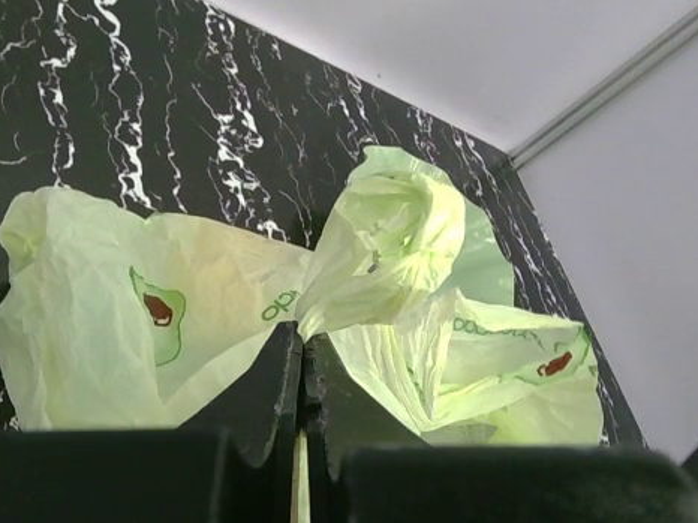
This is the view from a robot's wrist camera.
Input: the depth at the spot at 241,29? [inches] Answer in JSON.
Output: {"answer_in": 27.2}
Input: Find the depth of the spot at 90,456. [inches] Answer in JSON.
Output: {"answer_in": 1.3}
Input: Identify the one closer to the camera: the spot at 396,117 or the spot at 474,261. Answer in JSON.
Output: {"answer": "spot at 474,261"}
Input: Guess how far the spot at 345,411 is from the lens. [inches] Answer in JSON.
Output: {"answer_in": 3.7}
